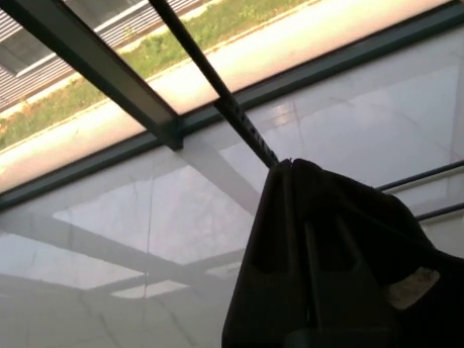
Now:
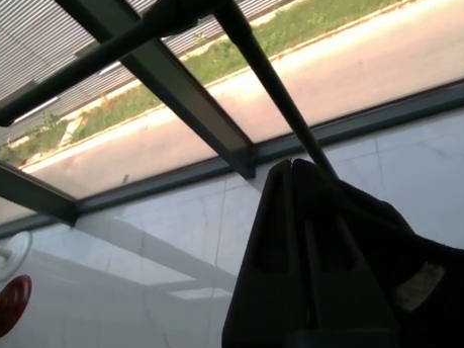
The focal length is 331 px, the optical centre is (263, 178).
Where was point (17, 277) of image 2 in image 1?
out of view
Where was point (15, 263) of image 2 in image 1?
out of view
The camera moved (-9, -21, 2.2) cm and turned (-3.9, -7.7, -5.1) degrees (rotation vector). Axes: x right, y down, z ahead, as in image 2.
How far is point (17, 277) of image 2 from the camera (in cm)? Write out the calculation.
Match in image 1: out of view, so can't triangulate
Estimated depth ≈ 145.9 cm
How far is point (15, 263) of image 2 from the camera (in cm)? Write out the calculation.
Match in image 1: out of view, so can't triangulate
Estimated depth ≈ 149.5 cm
